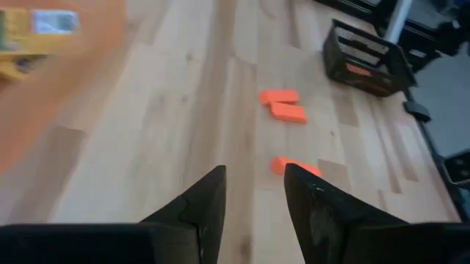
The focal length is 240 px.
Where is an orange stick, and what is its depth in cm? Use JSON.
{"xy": [272, 95], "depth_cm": 33.3}
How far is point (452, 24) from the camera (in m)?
0.631
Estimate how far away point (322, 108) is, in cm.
37.0
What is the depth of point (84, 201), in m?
0.204
